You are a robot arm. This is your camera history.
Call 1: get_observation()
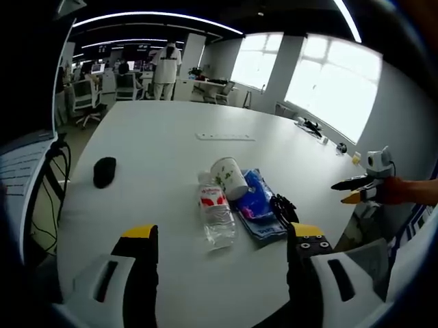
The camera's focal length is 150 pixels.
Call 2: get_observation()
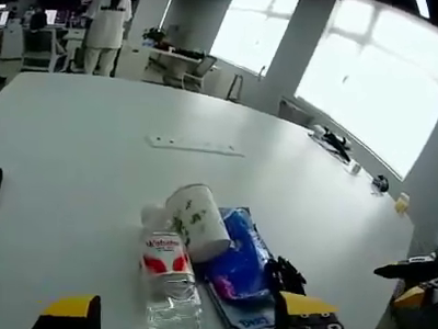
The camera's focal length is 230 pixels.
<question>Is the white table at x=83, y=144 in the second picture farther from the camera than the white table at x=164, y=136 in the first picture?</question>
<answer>no</answer>
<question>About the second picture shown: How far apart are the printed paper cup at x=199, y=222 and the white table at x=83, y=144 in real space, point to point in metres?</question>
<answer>0.31 meters</answer>
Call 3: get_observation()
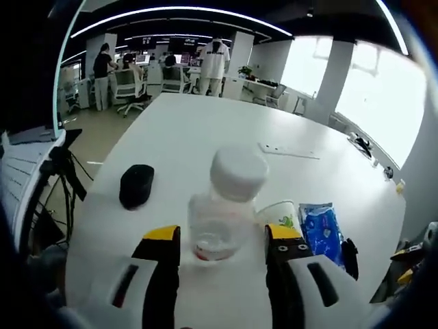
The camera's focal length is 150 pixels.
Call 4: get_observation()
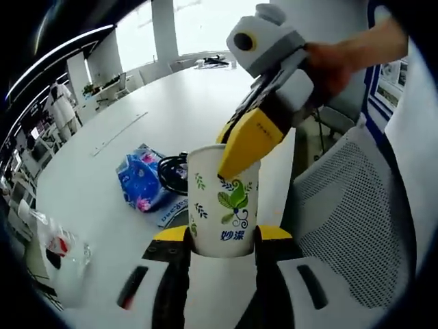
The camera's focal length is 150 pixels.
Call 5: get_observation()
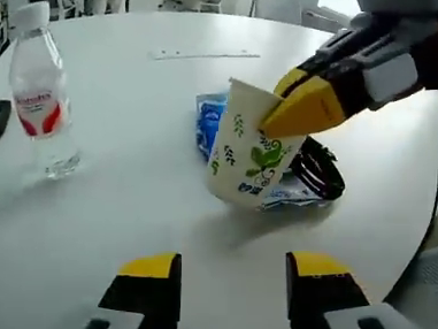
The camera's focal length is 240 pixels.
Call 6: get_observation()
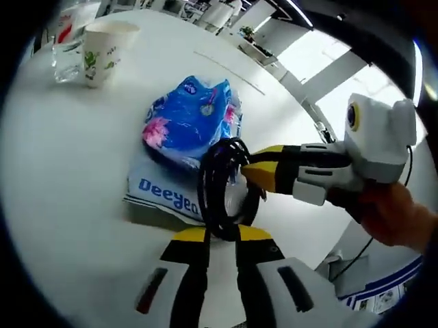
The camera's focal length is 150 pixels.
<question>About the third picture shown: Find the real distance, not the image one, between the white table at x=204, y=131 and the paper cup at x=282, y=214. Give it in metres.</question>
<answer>0.37 meters</answer>
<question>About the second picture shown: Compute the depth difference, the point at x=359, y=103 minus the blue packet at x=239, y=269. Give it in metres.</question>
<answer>2.02 meters</answer>
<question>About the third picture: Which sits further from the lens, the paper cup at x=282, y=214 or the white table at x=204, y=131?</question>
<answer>the white table</answer>
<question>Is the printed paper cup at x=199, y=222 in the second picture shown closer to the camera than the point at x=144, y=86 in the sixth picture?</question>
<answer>no</answer>
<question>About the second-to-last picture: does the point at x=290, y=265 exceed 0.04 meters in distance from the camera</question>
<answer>yes</answer>
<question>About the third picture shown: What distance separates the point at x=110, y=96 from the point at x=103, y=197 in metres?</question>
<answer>3.24 meters</answer>
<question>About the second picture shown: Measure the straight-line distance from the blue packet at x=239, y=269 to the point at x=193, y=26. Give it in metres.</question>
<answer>6.07 meters</answer>
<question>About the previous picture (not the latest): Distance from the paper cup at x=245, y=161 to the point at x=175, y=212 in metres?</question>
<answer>0.10 meters</answer>
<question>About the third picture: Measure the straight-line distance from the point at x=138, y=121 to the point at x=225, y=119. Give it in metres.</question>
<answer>0.35 meters</answer>
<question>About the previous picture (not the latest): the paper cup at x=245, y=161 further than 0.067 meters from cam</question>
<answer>yes</answer>
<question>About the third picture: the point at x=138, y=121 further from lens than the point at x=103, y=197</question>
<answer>yes</answer>
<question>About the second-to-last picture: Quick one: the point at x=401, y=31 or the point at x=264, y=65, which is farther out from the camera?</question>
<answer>the point at x=264, y=65</answer>
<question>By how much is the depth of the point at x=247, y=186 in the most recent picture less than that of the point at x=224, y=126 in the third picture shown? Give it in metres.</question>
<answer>0.36 meters</answer>
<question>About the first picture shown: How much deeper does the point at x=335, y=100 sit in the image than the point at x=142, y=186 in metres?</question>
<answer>1.51 meters</answer>
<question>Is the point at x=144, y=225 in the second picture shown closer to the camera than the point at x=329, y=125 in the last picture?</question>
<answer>yes</answer>
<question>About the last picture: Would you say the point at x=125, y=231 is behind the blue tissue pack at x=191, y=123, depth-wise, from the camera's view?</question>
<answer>no</answer>
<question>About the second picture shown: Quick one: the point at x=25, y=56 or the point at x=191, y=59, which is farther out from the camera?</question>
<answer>the point at x=191, y=59</answer>
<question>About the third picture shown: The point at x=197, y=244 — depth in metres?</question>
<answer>0.10 meters</answer>
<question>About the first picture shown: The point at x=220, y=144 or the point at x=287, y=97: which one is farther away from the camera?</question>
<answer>the point at x=287, y=97</answer>
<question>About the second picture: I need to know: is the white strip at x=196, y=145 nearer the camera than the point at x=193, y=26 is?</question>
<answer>yes</answer>
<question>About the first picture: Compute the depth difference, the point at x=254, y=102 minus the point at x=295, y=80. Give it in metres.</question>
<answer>1.13 meters</answer>
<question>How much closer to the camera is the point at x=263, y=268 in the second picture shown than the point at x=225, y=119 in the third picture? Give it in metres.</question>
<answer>0.31 meters</answer>
